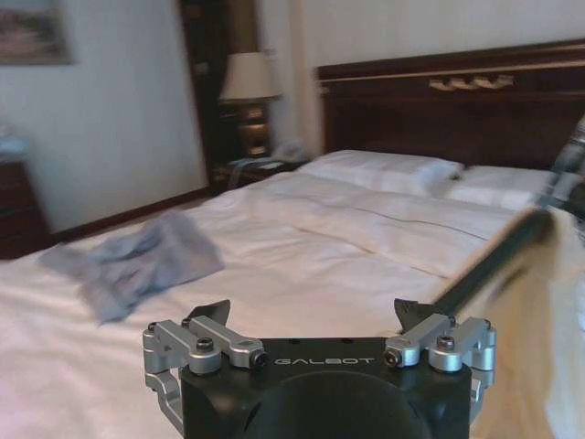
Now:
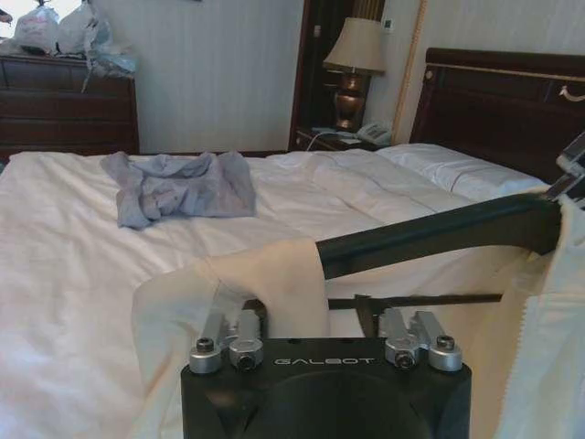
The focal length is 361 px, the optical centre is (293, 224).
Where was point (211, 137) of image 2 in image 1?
[124, 196]
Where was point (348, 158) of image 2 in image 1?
[280, 184]
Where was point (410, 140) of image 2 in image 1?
[324, 151]
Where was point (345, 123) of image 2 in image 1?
[258, 150]
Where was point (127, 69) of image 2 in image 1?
[14, 152]
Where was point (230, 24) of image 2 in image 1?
[112, 80]
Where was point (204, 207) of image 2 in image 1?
[176, 275]
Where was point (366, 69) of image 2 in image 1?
[263, 97]
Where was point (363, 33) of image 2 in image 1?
[250, 65]
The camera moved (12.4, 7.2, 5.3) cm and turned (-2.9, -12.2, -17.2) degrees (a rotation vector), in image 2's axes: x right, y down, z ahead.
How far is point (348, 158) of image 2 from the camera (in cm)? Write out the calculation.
Match in image 1: (280, 184)
Lens distortion: small
Without the rotation = (280, 184) rotated by (2.9, 12.2, 17.2) degrees = (372, 174)
Disparity in x = 372 - 348 = 24 px
Pixels from centre = 372 - 293 = 79 px
Depth = (focal length * move right - pixels from centre * move ahead) / disparity = (361 * 12.4 - 79 * 5.3) / 24 = (4476.4 - 418.7) / 24 = 4057.7 / 24 = 169.1 cm
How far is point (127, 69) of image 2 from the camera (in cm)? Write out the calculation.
Match in image 1: (14, 152)
Lens distortion: small
Without the rotation = (14, 152) rotated by (2.9, 12.2, 17.2) degrees = (148, 82)
Disparity in x = 148 - 127 = 21 px
Pixels from centre = 148 - 293 = -145 px
Depth = (focal length * move right - pixels from centre * move ahead) / disparity = (361 * 12.4 - (-145) * 5.3) / 21 = (4476.4 - (-768.5)) / 21 = 5244.9 / 21 = 249.8 cm
